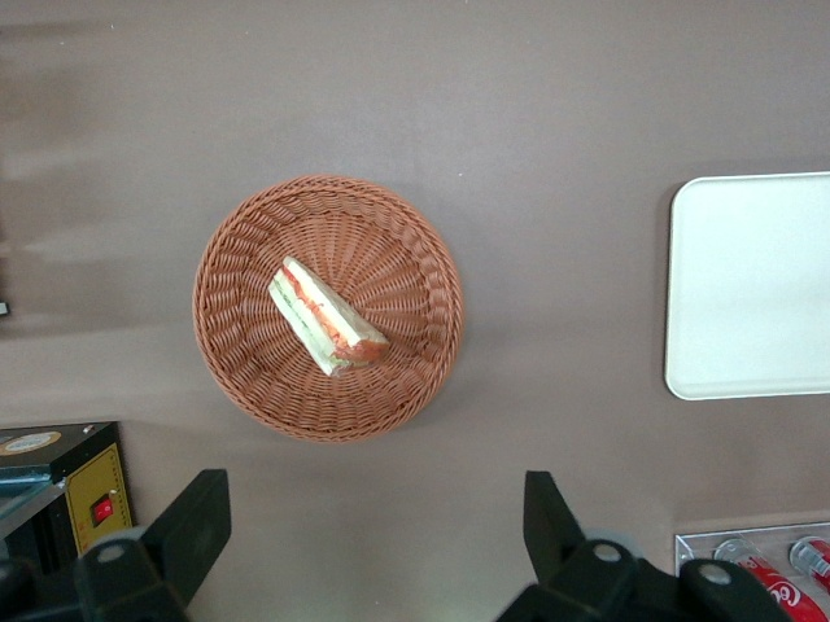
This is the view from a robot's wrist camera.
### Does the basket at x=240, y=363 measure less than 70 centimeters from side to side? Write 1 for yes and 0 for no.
1

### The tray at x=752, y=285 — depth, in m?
It's about 0.594 meters away.

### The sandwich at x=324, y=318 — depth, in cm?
49.7 centimeters or so.

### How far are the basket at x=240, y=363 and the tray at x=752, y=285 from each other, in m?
Straight line: 0.609 meters.

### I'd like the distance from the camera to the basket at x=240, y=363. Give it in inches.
Approximately 22.8 inches.

